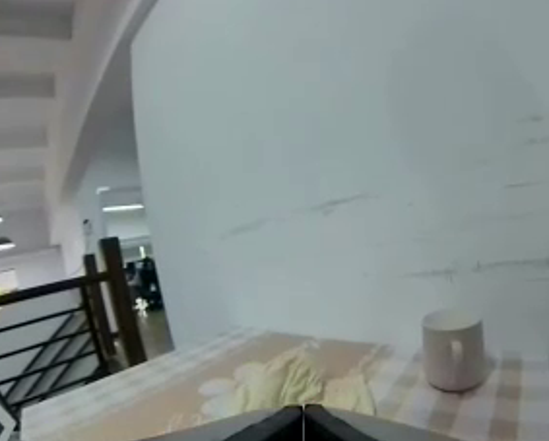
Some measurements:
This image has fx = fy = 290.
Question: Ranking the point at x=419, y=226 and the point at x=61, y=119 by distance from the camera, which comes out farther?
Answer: the point at x=61, y=119

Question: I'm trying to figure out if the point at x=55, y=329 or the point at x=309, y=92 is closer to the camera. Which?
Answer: the point at x=309, y=92

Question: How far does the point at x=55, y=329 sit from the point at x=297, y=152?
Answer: 343.5 centimeters

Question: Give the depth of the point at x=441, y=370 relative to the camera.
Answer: 31.0 centimeters

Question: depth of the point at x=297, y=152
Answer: 63.2 centimeters

